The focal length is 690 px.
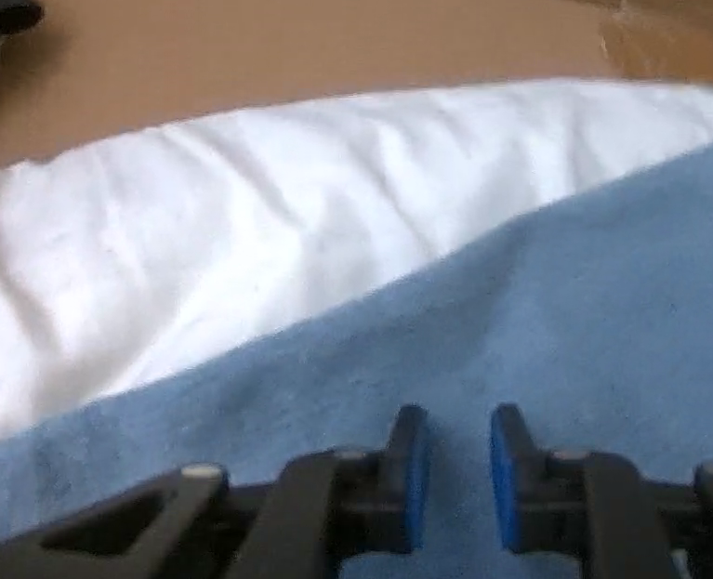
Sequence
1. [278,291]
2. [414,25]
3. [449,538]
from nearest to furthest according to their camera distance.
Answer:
[449,538] < [278,291] < [414,25]

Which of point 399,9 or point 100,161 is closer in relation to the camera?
point 100,161

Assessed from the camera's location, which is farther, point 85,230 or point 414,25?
point 414,25

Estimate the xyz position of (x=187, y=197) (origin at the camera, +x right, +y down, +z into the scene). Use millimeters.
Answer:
(-49, -26, 195)

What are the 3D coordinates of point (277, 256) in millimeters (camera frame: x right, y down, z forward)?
(-22, -9, 188)

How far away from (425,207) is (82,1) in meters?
0.190

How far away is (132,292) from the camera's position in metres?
0.178

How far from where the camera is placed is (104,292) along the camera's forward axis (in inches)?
7.00

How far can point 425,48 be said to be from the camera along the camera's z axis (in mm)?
275

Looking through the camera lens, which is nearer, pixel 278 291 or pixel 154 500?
pixel 154 500

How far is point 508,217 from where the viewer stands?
20.2cm

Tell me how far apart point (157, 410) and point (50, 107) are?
14.8cm

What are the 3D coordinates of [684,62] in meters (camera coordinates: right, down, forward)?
(0.155, -0.108, 0.291)

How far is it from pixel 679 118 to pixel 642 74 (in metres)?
0.055

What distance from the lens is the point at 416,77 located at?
10.51 inches

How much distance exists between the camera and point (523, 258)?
19.5 cm

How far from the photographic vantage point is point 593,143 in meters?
0.221

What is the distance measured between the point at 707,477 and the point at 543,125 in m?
0.159

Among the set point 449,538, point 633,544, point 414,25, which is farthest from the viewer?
point 414,25

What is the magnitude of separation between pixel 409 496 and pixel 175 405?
7.5 centimetres

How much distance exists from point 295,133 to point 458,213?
56 millimetres

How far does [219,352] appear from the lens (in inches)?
6.78

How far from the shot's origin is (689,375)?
186 millimetres
